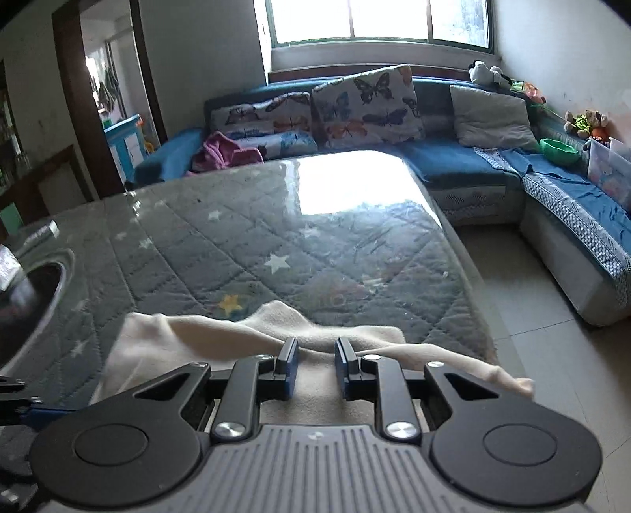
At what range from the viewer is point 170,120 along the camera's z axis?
1.63 meters

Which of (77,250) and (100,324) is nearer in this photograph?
(100,324)

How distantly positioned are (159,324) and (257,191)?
0.25m

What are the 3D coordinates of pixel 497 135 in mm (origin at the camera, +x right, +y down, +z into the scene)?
(1090, -841, 1370)

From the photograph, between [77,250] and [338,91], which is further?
[338,91]

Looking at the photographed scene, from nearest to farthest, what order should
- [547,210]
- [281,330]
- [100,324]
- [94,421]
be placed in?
[94,421] → [281,330] → [100,324] → [547,210]

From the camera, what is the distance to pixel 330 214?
0.32 m

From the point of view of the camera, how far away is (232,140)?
143.4 cm

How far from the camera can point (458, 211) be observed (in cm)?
125.5

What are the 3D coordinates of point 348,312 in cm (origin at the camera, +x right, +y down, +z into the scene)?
(2.2, 2.8, 20.9)

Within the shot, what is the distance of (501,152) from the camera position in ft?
4.35

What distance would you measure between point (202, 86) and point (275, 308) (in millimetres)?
1939

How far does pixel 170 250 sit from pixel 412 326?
26.5cm

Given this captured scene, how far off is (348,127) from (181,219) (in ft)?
4.58

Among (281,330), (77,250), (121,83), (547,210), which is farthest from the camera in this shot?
(121,83)

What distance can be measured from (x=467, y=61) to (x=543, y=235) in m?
1.88

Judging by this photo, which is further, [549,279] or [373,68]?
[373,68]

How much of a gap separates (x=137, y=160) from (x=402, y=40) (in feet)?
10.07

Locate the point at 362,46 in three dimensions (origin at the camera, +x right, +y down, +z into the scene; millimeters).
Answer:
(369, -1851, 1822)

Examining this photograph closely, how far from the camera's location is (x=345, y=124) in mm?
1482

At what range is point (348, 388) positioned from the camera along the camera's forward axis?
3.70 inches

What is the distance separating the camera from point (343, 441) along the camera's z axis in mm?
53

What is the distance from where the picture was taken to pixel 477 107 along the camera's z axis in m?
1.40
